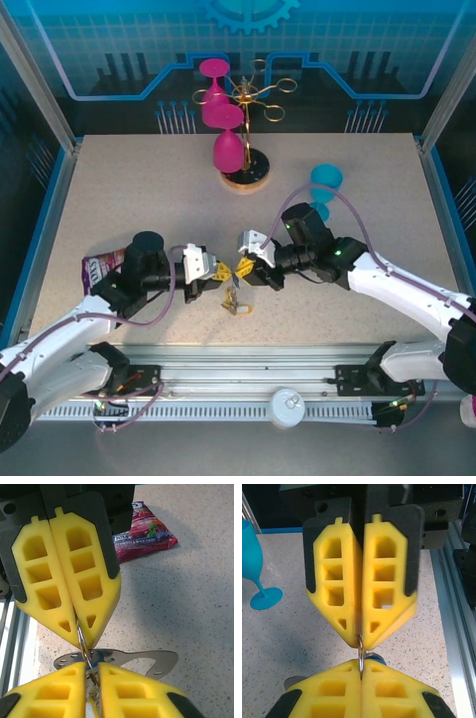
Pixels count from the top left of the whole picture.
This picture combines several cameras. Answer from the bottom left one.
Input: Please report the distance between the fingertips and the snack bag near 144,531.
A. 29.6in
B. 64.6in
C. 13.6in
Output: C. 13.6in
